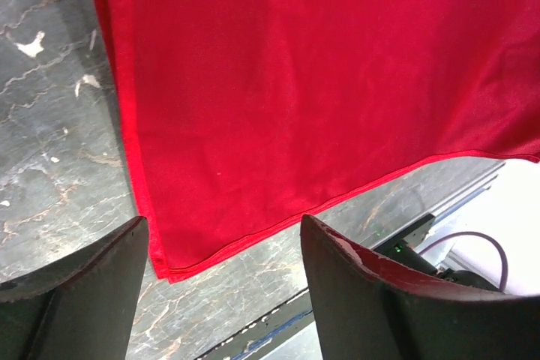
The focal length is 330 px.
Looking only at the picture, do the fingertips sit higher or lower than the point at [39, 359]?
Higher
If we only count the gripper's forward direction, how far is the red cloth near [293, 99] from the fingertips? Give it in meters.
~0.097 m
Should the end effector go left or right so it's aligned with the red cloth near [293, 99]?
Right
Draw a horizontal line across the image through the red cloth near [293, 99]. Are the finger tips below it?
Yes
